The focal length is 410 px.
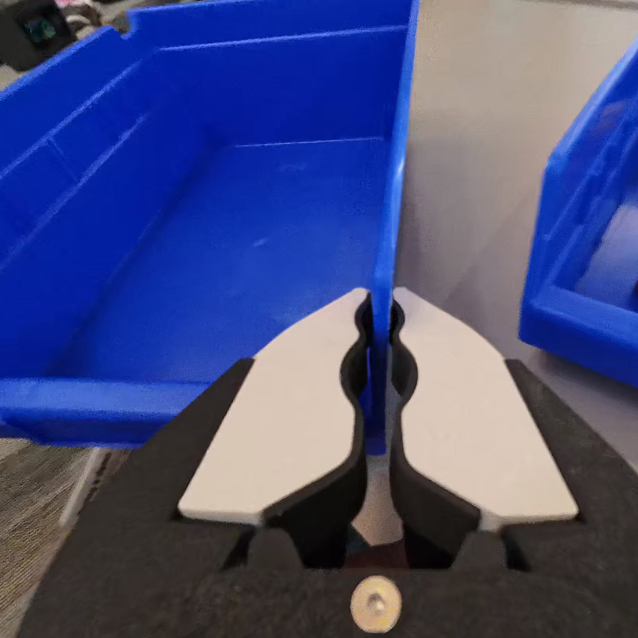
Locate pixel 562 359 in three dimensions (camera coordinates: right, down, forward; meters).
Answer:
(0.120, 0.020, 0.182)

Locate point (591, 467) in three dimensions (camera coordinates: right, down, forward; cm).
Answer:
(4.7, 2.6, 6.3)

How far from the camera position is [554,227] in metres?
0.135

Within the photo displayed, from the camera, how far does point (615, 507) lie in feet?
0.188

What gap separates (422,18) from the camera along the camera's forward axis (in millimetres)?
516

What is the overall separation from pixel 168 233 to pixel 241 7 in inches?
6.40

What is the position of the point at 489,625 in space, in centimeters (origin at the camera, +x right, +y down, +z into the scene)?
(2.0, 3.6, 4.4)

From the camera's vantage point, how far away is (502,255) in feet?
0.765

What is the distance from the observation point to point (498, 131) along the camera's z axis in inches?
12.49

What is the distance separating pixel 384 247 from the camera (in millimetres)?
119

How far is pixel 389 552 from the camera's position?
155 mm

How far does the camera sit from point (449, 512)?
6.4cm

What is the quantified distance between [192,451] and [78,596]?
0.024 meters

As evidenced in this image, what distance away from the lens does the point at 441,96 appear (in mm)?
375
